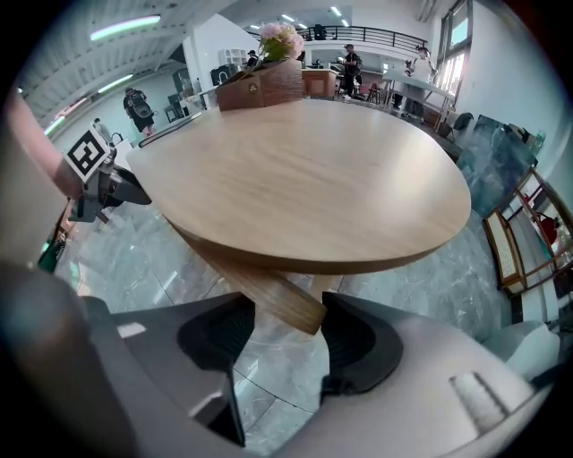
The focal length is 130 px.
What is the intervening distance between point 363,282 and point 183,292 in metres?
0.69

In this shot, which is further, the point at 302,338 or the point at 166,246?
the point at 166,246

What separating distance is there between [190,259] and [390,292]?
0.82 m

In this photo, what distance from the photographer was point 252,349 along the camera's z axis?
1.054 ft

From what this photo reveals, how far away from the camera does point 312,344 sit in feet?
1.07

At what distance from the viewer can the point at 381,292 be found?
15.77 inches

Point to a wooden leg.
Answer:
(269, 299)

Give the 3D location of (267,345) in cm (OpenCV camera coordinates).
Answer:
(-6.8, 36.5, 33.0)

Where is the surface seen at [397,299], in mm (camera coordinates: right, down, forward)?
(396, 266, 377)

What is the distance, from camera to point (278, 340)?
340 millimetres

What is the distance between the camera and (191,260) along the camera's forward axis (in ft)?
1.65

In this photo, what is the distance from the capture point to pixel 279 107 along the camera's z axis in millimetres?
173

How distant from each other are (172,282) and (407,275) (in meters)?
0.98

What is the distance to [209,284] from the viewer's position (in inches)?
17.61

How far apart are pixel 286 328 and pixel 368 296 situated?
29.8cm

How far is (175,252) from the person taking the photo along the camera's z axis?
0.53m
